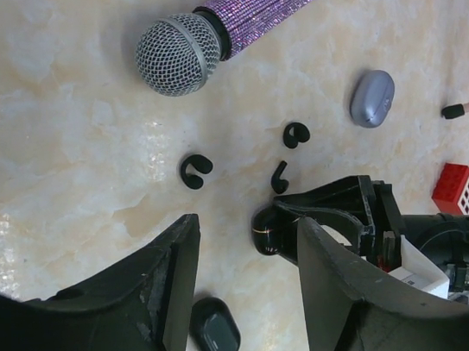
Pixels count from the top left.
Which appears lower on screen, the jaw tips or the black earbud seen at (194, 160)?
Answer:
the jaw tips
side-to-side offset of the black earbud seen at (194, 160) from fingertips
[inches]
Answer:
left: 1.5in
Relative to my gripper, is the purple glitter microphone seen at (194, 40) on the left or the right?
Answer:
left
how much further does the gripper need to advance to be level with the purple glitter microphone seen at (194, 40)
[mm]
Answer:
~130mm
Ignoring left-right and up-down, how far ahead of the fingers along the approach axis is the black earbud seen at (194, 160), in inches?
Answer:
~4.5in
